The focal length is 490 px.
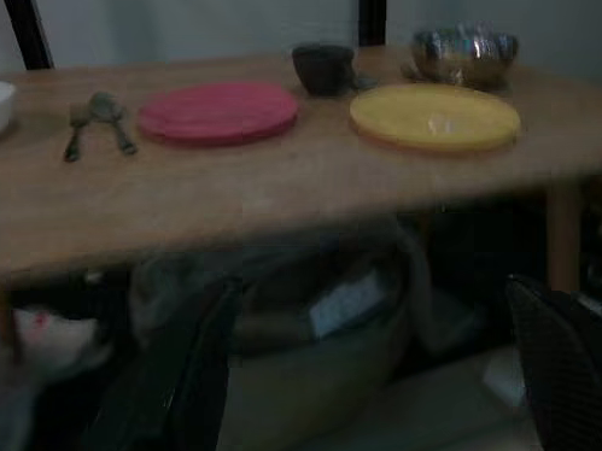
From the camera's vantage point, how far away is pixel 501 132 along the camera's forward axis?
0.54 meters

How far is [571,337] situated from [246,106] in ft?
1.94

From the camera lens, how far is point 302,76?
2.351 feet

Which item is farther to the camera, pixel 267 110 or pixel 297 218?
pixel 267 110

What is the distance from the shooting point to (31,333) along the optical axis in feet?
3.15

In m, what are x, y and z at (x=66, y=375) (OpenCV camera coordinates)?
(-0.446, 0.287, 0.949)

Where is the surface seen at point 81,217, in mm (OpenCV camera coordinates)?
(-186, -7, 421)

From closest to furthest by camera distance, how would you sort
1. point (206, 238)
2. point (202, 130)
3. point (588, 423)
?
1. point (588, 423)
2. point (206, 238)
3. point (202, 130)

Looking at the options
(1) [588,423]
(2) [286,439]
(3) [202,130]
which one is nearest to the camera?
(1) [588,423]

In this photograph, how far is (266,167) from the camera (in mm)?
502

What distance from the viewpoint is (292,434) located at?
0.81 m

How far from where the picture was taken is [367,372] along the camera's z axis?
2.582 ft

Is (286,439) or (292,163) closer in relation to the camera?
(292,163)

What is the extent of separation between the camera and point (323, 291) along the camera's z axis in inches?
28.70

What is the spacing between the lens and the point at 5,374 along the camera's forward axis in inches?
35.37

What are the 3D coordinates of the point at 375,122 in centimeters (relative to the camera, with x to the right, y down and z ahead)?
(8.9, -12.3, 58.0)

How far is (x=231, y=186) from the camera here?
46.5cm

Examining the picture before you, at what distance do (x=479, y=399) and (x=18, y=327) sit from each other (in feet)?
2.98

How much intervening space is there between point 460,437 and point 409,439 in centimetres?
9.5

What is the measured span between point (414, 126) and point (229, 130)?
214mm

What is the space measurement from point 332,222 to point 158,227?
0.14 metres

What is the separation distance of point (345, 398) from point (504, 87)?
0.56 metres
